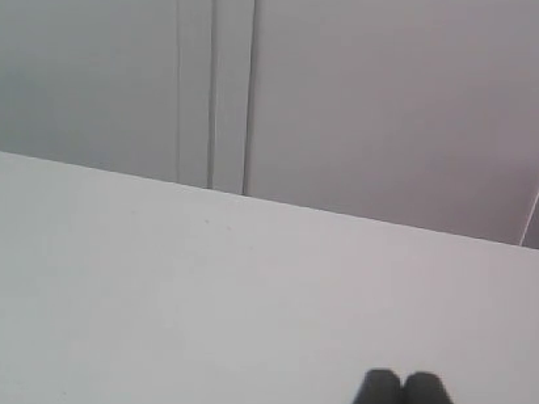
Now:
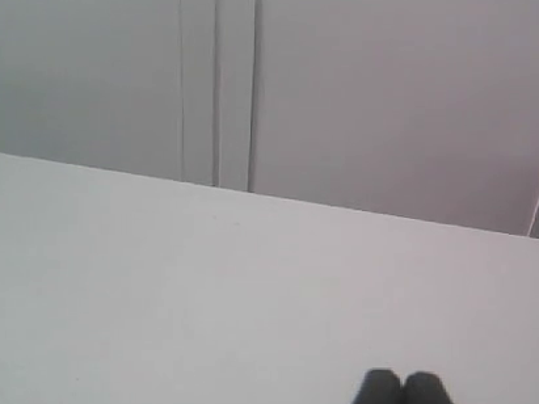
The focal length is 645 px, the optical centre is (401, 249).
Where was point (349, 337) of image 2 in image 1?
[339, 350]
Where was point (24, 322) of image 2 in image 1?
[12, 330]
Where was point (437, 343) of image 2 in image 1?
[427, 357]
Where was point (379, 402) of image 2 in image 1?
on the gripper
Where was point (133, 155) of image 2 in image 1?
[128, 151]
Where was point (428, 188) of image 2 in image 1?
[424, 190]
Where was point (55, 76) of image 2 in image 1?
[51, 70]
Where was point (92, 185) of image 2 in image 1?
[84, 187]
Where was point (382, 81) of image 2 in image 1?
[380, 83]
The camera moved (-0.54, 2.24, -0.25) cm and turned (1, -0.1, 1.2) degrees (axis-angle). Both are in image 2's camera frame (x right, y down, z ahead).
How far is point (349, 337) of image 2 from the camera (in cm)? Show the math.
Same point in image 1: (339, 350)
Lens distortion: small
Corrected for the turn = (339, 350) rotated by (-1, 0.1, -1.2) degrees = (342, 363)
Shift in y = 363 - 337 = 26 px
Pixels from centre = 363 - 249 = 114 px
Depth = (focal length * move down - pixels from centre * move ahead) / shift = (645 * 2.24 - 114 * (-0.25)) / 26 = (1444.8 - (-28.5)) / 26 = 1473.3 / 26 = 56.7 cm
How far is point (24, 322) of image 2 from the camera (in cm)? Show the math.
Same point in image 1: (12, 330)
Lens distortion: small
Corrected for the turn = (12, 330) rotated by (-1, 0.1, -1.2) degrees = (14, 350)
Shift in y = 350 - 322 = 28 px
Pixels from centre = 350 - 249 = 101 px
Depth = (focal length * move down - pixels from centre * move ahead) / shift = (645 * 2.24 - 101 * (-0.25)) / 28 = (1444.8 - (-25.25)) / 28 = 1470.05 / 28 = 52.5 cm
